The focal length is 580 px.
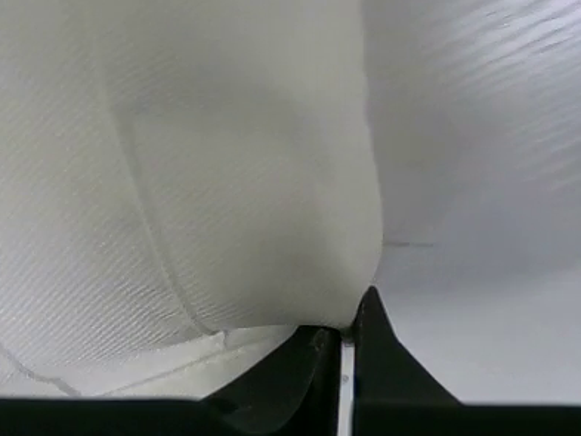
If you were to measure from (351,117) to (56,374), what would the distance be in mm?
106

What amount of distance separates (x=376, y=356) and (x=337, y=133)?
0.163ft

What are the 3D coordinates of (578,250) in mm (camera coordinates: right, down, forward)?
(78, 9, 149)

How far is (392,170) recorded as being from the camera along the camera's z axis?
130 millimetres

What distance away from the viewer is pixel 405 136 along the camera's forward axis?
12.6 cm

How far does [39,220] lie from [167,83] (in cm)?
4.5

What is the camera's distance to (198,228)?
0.451 ft

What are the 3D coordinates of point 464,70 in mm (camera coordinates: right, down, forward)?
(36, -31, 116)

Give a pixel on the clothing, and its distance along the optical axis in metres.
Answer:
(185,142), 0.125 metres

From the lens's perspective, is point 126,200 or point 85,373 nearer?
point 126,200

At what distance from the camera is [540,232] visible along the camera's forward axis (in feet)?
0.473

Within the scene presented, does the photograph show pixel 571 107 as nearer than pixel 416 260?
Yes

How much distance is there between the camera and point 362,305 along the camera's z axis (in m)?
0.130

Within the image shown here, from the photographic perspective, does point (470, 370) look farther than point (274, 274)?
Yes

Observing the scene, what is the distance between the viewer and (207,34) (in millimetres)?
111

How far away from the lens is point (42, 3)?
0.107 m

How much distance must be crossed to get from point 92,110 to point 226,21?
0.033 meters

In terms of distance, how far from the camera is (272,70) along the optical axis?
11.4 cm
